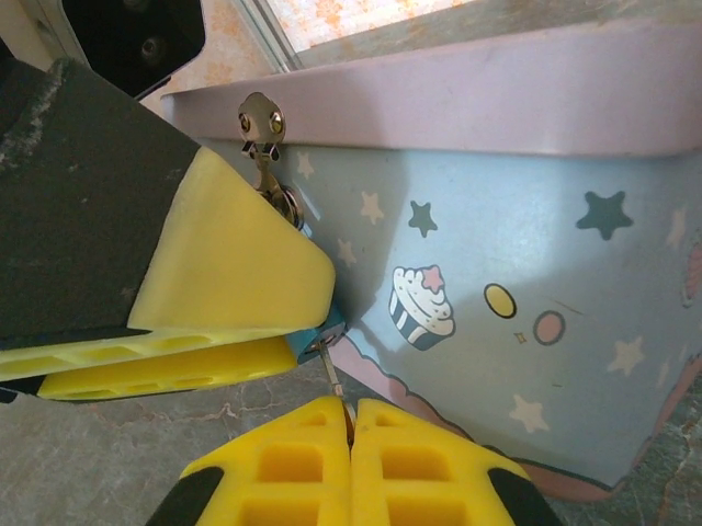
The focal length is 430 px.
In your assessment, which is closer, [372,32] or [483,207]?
[483,207]

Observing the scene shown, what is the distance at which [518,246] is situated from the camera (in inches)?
2.75

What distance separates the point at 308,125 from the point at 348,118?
13 mm

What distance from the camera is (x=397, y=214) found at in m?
0.087

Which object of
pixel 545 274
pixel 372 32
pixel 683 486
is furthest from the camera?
pixel 372 32

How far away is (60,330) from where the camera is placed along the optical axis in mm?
62

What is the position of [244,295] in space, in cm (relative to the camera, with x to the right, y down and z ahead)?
(-2.0, 0.7, 7.8)

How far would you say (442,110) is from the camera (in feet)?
0.221

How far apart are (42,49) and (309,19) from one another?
63.1 cm

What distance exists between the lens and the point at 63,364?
0.255 ft

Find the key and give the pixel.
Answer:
(332,378)

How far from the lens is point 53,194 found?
0.230ft

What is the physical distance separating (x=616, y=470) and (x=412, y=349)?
4.3 cm

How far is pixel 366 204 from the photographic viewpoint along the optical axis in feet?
0.303

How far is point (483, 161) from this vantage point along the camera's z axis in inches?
2.72

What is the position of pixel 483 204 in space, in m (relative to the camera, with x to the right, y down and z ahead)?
(0.021, -0.009, 0.072)

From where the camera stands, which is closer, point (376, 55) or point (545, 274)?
point (545, 274)

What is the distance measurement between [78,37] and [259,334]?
0.098m
